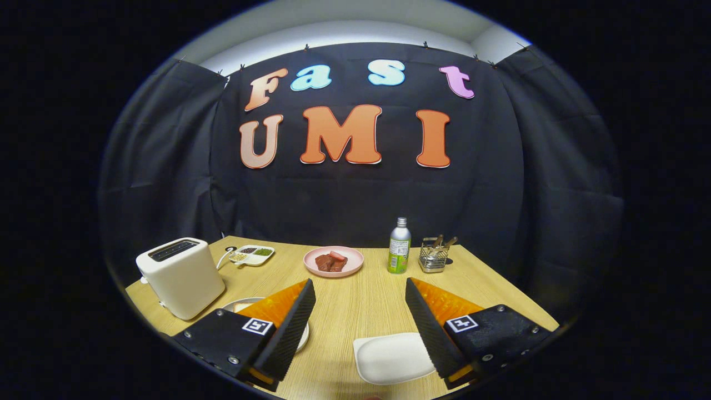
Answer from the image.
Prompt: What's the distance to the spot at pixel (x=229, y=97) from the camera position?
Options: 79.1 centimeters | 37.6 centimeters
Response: 79.1 centimeters

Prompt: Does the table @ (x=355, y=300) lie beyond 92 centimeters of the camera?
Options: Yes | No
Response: No

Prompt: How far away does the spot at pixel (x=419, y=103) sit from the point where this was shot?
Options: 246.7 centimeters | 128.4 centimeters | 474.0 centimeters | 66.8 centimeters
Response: 66.8 centimeters

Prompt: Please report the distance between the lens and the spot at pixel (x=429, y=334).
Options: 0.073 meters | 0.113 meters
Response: 0.073 meters

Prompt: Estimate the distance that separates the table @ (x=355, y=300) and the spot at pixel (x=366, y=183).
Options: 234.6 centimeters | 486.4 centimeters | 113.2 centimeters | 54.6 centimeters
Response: 54.6 centimeters

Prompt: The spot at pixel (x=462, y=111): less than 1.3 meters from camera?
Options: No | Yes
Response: Yes

